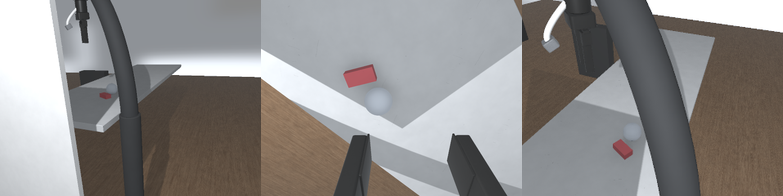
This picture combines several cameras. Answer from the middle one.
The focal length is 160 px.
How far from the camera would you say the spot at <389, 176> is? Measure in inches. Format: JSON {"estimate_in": 65.7}
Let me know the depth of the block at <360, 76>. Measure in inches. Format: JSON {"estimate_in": 14.7}
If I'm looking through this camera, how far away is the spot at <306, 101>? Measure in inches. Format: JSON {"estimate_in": 16.8}
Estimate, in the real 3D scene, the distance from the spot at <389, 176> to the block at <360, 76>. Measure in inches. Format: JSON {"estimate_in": 60.9}
